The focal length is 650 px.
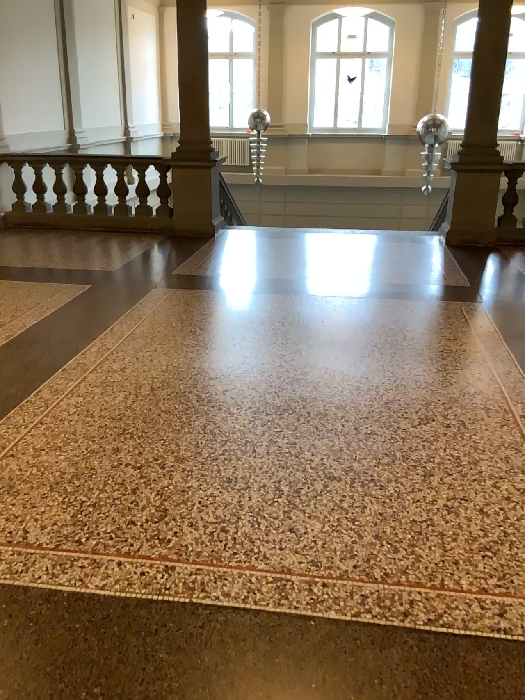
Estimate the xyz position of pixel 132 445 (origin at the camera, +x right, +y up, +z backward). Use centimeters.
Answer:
(-60, -44, -301)

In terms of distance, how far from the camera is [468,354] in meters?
4.22

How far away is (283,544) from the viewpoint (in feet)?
7.70

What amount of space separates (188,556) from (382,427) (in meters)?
1.33

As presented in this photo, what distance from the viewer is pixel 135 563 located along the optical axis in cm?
223

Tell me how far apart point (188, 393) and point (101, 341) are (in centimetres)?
103

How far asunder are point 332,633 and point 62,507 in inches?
46.4

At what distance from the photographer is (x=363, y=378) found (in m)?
3.82

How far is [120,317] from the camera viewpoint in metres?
4.79

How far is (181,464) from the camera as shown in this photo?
2.86 metres

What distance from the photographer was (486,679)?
1800mm

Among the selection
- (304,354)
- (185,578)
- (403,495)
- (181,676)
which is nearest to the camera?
(181,676)

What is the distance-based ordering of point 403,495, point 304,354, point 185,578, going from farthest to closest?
point 304,354 > point 403,495 > point 185,578

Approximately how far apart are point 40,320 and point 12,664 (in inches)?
127

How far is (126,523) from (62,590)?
395 mm

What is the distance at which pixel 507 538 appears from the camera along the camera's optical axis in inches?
93.8

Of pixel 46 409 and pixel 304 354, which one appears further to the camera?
pixel 304 354

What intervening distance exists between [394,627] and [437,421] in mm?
1483

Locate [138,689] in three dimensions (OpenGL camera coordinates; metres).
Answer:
(-0.33, -0.91, -1.74)

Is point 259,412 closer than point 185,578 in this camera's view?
No

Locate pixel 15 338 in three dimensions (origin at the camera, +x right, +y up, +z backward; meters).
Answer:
(-1.66, 0.08, -4.38)

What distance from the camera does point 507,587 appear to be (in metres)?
2.14
